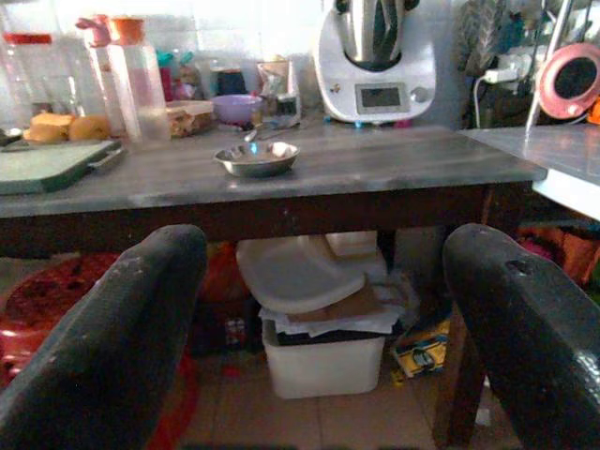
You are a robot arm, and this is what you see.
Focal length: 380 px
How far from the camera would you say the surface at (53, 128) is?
That's 80.0 centimetres.

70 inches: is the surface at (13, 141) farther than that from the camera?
No.

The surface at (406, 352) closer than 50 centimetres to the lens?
No.

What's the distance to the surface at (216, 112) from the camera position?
It's about 92.2 centimetres away.

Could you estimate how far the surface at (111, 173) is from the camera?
I'd say 62.1 centimetres.

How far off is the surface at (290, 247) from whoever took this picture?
115.0 centimetres or so.

